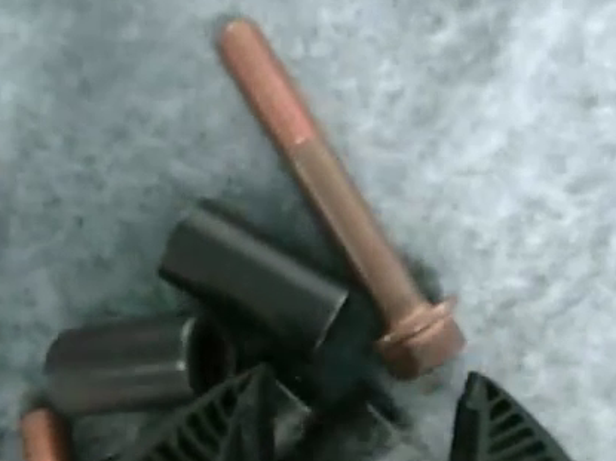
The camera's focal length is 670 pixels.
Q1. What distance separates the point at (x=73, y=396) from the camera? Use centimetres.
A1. The camera is 13.4 cm from the point at (x=73, y=396).

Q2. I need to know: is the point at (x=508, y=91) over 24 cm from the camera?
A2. No

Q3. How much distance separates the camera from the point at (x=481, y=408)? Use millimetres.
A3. It's about 110 mm away.

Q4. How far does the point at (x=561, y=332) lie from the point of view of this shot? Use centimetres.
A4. Somewhere near 14.0 cm.

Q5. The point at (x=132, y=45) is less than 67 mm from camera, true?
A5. No

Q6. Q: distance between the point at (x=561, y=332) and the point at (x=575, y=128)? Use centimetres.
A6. Somewhere around 4.3 cm.

